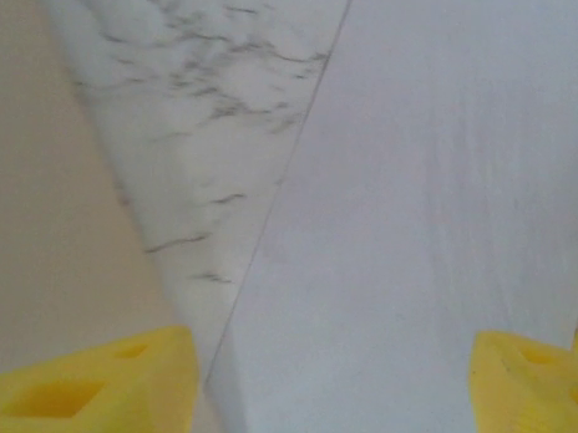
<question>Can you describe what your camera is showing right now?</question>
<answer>I see a plain pale sheet-like surface beside a white marbled surface with grey veins, a beige area on the left, and yellow gripper fingers at the bottom corners.</answer>
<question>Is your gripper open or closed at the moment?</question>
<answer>My gripper is open.</answer>
<question>Checking: how far is point <21, 302> from the plain white sheet @ <456, 181>? Give it in centimetres. Just the number.</question>
<answer>13.9</answer>
<question>How far from point <532, 235> is point <339, 45>? Give it in centimetres. Just the number.</question>
<answer>12.2</answer>
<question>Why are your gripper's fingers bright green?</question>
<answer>They're yellow, not green.</answer>
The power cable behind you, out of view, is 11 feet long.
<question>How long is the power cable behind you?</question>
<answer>11 feet.</answer>
